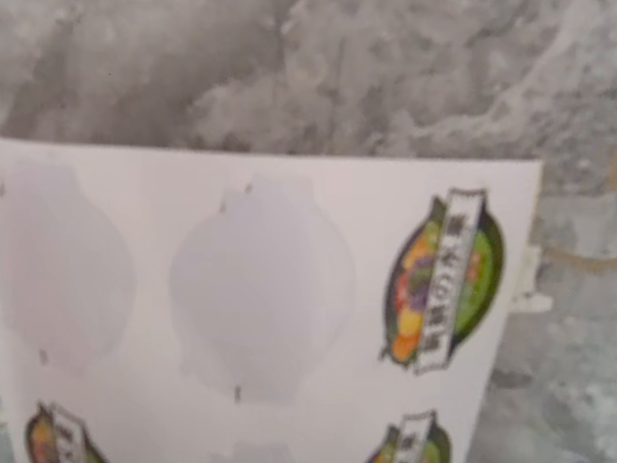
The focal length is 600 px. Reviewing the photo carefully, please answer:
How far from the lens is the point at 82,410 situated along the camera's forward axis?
0.245 ft

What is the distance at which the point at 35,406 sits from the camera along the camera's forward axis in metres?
0.077

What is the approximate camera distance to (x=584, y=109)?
0.079 metres

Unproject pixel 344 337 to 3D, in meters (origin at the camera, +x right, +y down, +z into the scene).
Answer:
(0.004, 0.012, 0.076)

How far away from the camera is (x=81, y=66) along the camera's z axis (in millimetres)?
70

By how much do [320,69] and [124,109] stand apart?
0.025 metres

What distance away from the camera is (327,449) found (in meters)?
0.079

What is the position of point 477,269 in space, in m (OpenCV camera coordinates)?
(0.021, 0.005, 0.081)

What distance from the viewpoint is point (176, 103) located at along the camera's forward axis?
0.073 metres

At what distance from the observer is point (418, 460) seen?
8.6 centimetres

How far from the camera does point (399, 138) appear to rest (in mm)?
78

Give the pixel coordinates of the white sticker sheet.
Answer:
(247,284)

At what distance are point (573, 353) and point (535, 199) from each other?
0.074ft

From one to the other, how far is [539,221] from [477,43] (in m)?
0.023

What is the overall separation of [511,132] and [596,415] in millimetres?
42
